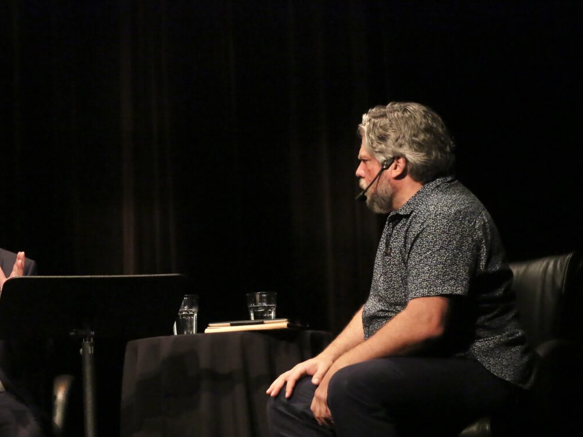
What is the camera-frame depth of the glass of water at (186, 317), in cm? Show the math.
Edges: (187, 294), (185, 334)
Real size across the view ≈ 14.3 cm
Size in the image = √((187 − 185)² + (334 − 294)²) = 40 px
Focal length ≈ 1900 px
Distance from the camera = focal length × real size ÷ size in the image = 1900 × 14.3 ÷ 40 = 679.2 cm
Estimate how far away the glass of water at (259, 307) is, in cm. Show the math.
Edges: (247, 304), (276, 304)
Real size across the view ≈ 10.1 cm
Size in the image = 276 − 247 = 29 px
Distance from the camera = focal length × real size ÷ size in the image = 1900 × 10.1 ÷ 29 = 661.7 cm
